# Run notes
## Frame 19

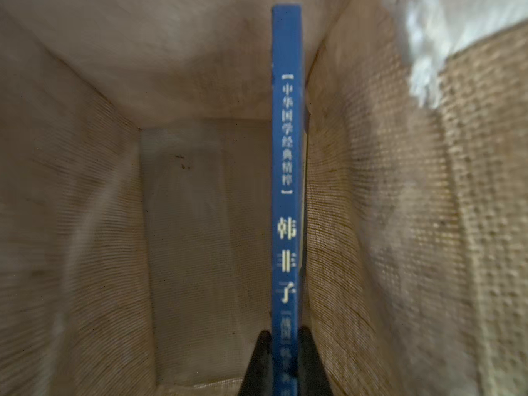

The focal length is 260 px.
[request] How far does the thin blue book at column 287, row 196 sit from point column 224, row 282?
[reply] 21.4 centimetres.
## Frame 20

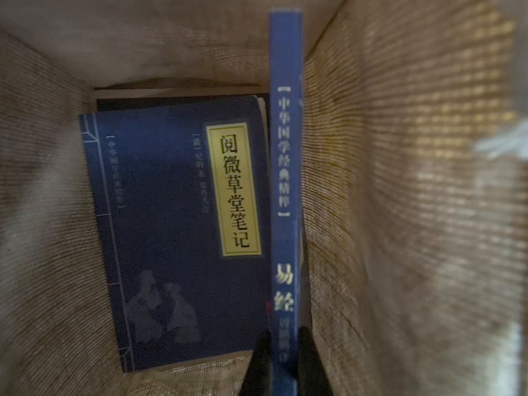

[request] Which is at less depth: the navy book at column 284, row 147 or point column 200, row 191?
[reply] The navy book at column 284, row 147.
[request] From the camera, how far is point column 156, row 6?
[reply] 10.4 centimetres.
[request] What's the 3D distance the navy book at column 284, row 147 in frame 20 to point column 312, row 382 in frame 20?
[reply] 5.7 centimetres.
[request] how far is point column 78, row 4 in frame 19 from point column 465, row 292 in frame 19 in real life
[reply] 16.3 centimetres.
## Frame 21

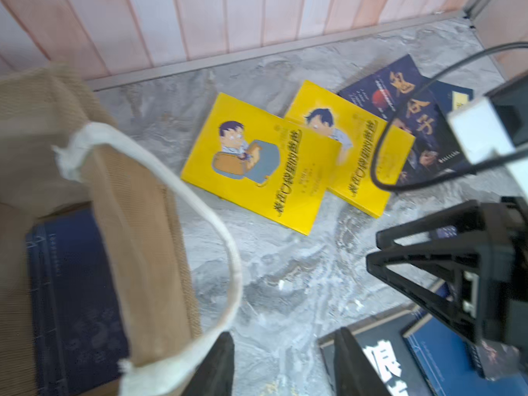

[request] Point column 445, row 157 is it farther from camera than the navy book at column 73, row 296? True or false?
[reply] True.
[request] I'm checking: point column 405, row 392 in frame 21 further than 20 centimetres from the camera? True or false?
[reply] True.
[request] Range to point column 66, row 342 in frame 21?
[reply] 30.5 centimetres.
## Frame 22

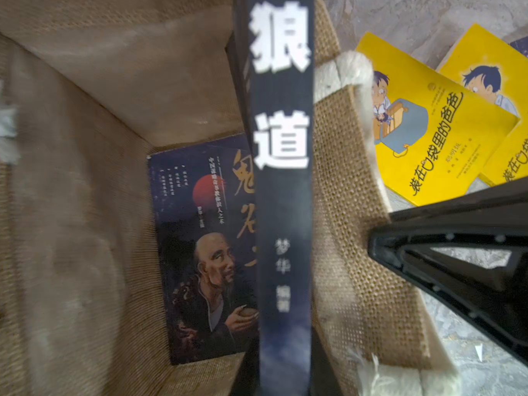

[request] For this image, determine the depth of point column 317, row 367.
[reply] 6.8 centimetres.
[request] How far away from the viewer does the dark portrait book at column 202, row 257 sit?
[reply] 28.3 centimetres.
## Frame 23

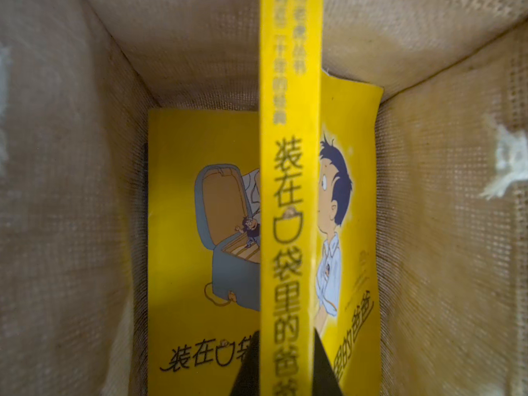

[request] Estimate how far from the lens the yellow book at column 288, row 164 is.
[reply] 5.5 centimetres.
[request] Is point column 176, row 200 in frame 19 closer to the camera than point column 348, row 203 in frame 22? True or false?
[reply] False.
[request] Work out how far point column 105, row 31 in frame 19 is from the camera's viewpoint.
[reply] 12.4 centimetres.
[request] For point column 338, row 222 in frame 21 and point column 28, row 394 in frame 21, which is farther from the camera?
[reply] Point column 338, row 222 in frame 21.
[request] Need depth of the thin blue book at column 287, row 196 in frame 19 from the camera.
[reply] 6.6 centimetres.
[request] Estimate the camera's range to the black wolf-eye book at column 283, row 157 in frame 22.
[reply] 5.1 centimetres.
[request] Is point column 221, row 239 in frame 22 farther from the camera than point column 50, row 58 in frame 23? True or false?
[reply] True.
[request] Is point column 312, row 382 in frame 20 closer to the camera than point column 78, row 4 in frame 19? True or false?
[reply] True.
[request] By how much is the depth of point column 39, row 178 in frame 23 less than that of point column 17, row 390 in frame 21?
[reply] 17.6 centimetres.
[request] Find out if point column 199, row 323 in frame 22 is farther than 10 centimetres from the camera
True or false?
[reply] True.
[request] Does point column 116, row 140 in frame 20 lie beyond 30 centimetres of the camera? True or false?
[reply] False.
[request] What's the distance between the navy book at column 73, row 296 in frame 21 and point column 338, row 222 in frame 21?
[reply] 35.3 centimetres.
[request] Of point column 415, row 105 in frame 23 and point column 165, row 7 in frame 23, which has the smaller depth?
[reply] Point column 165, row 7 in frame 23.
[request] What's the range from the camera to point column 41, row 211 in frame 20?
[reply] 15.1 centimetres.
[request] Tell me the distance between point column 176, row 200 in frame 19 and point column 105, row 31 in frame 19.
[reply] 15.4 centimetres.
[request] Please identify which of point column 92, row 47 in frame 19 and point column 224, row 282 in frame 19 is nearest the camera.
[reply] Point column 92, row 47 in frame 19.
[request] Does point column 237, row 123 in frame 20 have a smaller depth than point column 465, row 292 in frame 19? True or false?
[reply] False.
